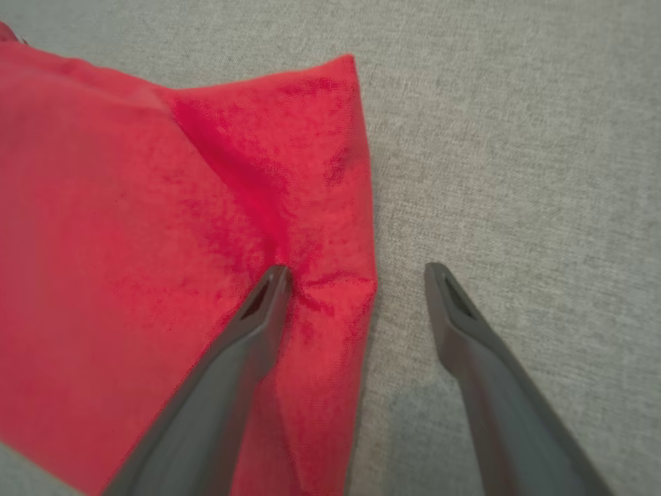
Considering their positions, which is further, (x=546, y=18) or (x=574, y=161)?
(x=546, y=18)

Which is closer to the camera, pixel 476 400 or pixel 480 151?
pixel 476 400

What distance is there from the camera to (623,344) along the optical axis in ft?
0.317

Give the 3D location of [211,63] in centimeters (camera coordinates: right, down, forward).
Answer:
(-5.8, -9.0, 16.6)

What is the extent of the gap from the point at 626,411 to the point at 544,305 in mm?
36

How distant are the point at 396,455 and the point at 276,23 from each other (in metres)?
0.191

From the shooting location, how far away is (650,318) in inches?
3.81

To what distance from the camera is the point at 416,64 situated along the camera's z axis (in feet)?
0.461

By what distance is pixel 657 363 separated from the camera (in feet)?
0.305

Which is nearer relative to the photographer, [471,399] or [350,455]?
[471,399]

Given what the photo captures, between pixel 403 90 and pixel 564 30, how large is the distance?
0.072 metres

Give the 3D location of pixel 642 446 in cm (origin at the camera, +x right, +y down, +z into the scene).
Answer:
(8.8, 5.6, 8.9)

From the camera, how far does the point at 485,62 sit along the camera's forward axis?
0.441 ft

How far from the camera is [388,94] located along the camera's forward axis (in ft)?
0.455

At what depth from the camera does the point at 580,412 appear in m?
0.094

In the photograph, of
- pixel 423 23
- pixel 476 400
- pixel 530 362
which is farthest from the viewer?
pixel 423 23

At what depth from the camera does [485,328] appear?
7.9 cm

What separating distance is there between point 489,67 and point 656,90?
0.202ft

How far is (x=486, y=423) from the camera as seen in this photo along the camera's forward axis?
0.212 ft

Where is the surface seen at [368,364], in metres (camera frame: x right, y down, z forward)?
(0.012, 0.038, 0.111)

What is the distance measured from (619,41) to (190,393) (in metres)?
0.191

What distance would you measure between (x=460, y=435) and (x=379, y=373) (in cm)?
3.0

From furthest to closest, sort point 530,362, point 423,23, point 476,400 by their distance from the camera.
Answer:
point 423,23 → point 530,362 → point 476,400
